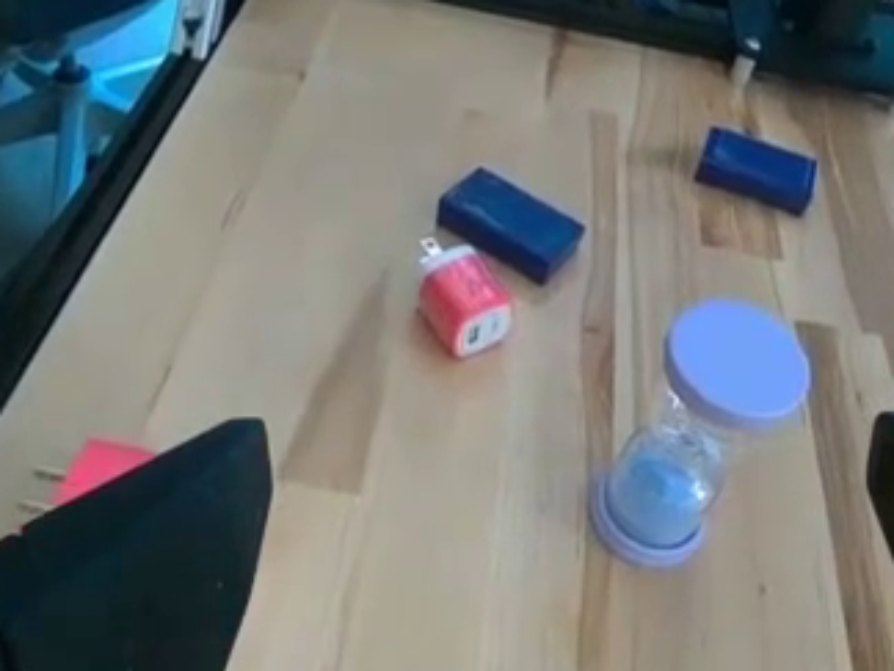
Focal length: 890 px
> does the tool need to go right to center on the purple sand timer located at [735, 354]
yes
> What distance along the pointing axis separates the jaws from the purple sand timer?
~151 mm
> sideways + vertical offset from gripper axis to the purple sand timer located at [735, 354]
59 mm right, then 57 mm down
